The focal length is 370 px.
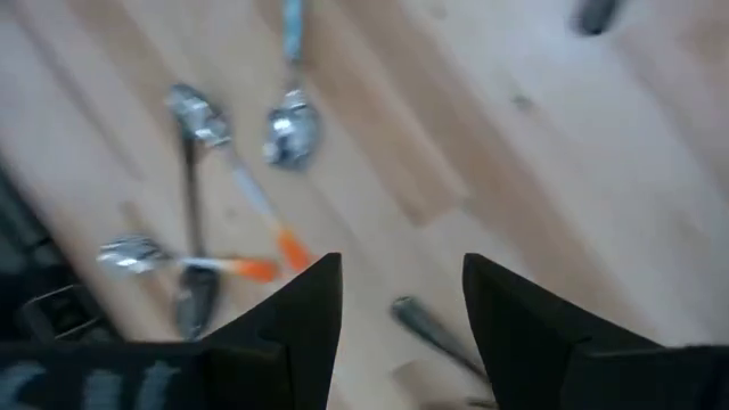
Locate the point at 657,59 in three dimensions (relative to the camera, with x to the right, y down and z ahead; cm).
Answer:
(15.5, -7.9, 19.5)

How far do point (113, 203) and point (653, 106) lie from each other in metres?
0.43

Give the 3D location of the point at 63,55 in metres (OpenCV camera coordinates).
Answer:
(-0.276, -0.138, 0.328)

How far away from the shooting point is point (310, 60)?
0.26 metres

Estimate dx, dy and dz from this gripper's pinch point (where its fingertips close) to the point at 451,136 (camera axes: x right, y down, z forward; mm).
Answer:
(43, -64, 127)

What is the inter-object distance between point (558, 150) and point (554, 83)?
39mm

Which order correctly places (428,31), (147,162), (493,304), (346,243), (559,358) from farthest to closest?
(147,162), (346,243), (428,31), (493,304), (559,358)

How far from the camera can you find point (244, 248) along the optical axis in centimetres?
30.5

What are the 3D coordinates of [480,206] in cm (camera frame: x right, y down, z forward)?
(7.2, -0.1, 23.9)

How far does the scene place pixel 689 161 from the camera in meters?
0.20

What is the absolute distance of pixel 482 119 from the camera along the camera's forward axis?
0.750ft

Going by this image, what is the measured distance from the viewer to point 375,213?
10.35 inches

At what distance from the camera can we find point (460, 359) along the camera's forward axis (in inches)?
10.27

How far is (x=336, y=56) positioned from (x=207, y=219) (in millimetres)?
172

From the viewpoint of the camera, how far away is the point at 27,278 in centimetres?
35.5

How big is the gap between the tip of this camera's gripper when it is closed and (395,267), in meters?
0.16

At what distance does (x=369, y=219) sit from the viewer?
26.5 cm

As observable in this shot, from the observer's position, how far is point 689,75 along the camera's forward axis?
192mm

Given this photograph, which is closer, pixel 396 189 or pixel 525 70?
pixel 525 70

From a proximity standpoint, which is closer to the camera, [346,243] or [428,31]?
[428,31]

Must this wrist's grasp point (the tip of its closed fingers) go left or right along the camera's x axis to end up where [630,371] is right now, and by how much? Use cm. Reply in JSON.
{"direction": "right", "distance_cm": 2.3}

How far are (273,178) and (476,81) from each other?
0.16 meters

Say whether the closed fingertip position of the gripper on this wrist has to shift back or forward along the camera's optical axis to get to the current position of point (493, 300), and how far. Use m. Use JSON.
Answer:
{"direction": "back", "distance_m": 0.026}

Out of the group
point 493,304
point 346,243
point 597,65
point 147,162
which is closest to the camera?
point 493,304

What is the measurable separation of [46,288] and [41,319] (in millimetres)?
34

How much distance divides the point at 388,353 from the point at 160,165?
0.25 m
